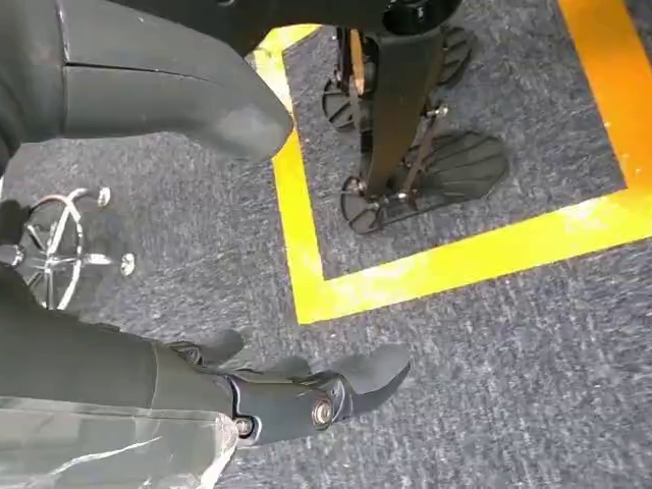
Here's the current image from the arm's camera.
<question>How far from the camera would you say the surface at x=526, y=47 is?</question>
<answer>about 649mm</answer>
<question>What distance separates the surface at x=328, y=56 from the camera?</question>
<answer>about 821mm</answer>
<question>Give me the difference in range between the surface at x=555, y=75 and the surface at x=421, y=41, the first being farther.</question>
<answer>about 288mm</answer>
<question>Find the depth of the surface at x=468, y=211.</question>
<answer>about 646mm</answer>
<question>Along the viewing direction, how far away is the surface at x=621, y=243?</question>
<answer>about 554mm</answer>
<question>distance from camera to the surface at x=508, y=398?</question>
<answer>about 579mm</answer>
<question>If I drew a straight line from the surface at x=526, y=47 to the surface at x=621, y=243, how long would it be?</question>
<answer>about 304mm</answer>
